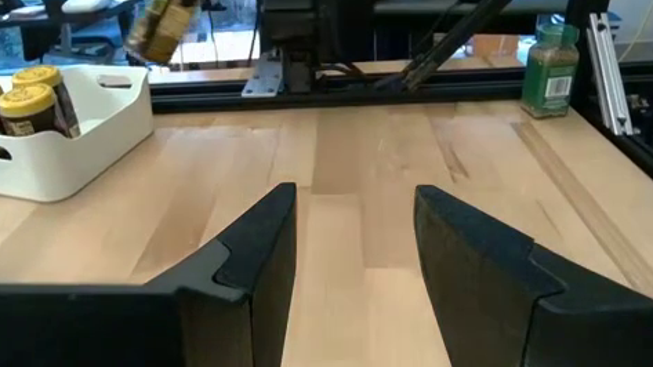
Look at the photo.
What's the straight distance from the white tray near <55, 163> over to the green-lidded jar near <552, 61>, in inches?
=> roughly 21.7 in
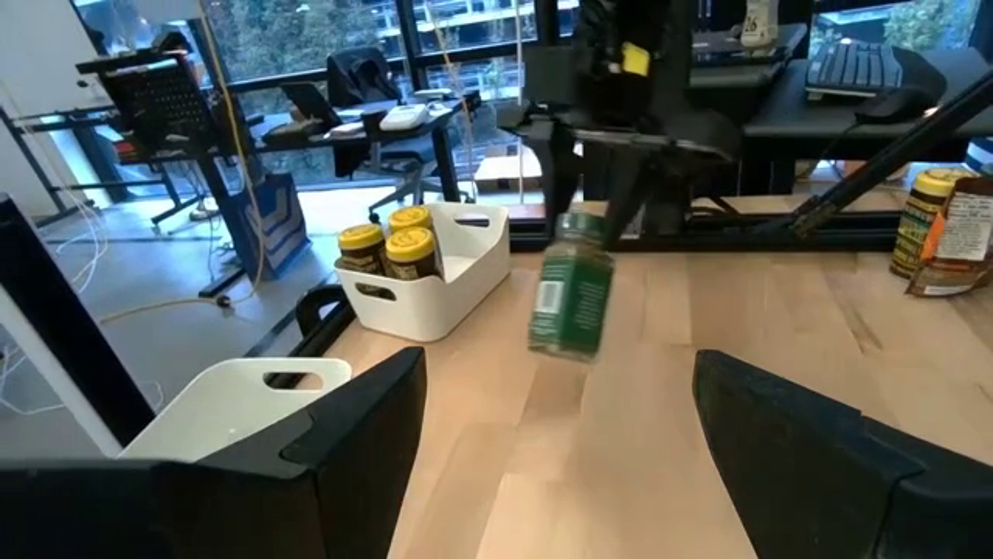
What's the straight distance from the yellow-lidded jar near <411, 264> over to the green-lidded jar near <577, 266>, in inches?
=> roughly 8.0 in
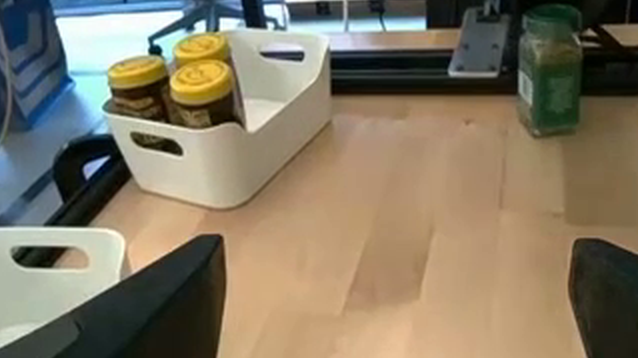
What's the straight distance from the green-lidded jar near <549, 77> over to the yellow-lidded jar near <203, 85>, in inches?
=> roughly 11.1 in
